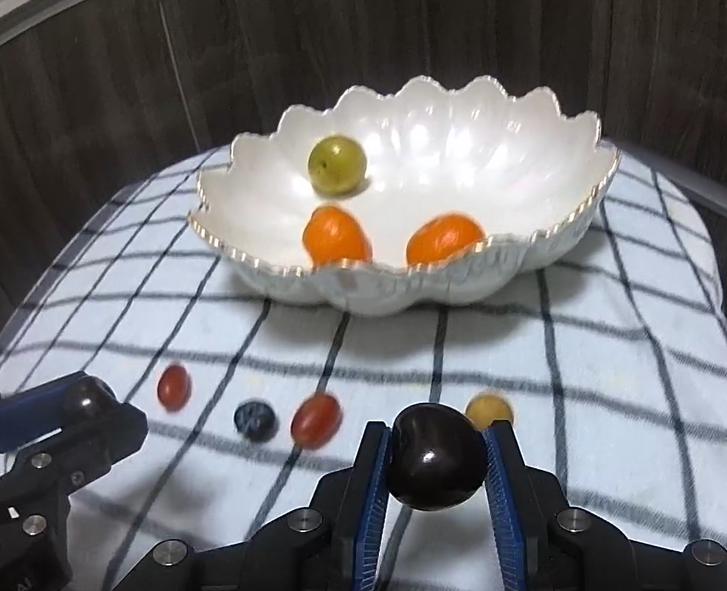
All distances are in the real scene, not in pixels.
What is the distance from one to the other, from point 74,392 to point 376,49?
0.737 m

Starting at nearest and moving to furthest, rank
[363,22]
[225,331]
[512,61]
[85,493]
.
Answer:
[85,493]
[225,331]
[512,61]
[363,22]

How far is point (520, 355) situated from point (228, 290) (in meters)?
0.200

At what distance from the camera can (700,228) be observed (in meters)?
0.276

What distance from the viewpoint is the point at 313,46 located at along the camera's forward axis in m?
0.652

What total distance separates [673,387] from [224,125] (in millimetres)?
677

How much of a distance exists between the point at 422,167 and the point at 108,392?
311 millimetres

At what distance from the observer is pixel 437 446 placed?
10.3 centimetres

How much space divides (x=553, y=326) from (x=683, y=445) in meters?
0.096

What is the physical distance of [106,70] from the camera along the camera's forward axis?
20.08 inches

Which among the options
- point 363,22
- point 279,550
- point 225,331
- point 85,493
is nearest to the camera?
point 279,550

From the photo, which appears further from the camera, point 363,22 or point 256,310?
point 363,22

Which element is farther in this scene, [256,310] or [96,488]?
[256,310]

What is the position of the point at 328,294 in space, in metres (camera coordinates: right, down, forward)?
(-0.017, -0.001, 0.219)

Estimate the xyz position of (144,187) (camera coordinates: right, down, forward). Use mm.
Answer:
(-264, -128, 487)

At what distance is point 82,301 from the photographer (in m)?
0.337

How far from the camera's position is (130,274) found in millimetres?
352

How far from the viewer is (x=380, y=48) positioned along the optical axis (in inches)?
27.87

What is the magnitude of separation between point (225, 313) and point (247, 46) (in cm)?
50.1

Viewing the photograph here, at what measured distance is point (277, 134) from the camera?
372mm

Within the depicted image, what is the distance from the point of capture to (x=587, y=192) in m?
0.246

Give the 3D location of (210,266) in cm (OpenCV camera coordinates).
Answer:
(-11.9, -2.2, 33.9)

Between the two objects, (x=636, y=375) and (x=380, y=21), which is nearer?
(x=636, y=375)
